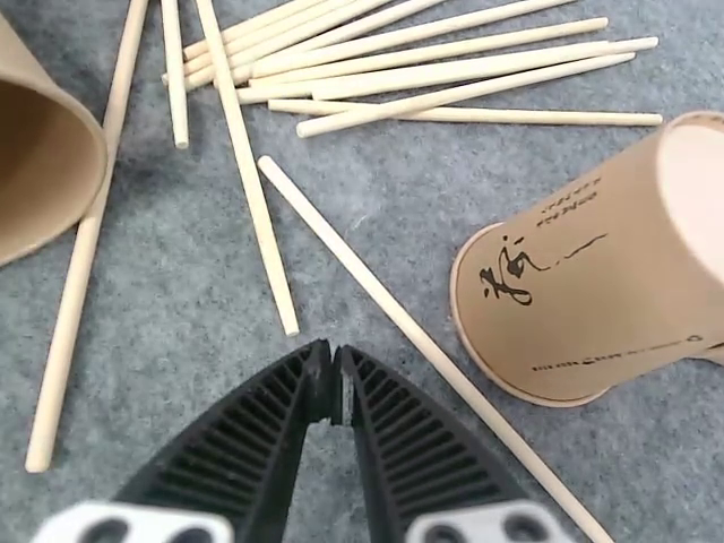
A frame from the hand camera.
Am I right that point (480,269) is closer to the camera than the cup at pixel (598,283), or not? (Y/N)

N

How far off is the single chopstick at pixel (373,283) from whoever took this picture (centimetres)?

Looks like 17.6 cm.

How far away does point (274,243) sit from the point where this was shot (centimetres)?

It's roughly 17.1 cm from the lens.

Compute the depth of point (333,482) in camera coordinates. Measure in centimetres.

15.7 cm or so.

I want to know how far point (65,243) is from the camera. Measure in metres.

Roughly 0.161 m from the viewpoint.

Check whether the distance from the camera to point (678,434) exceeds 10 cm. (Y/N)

Y

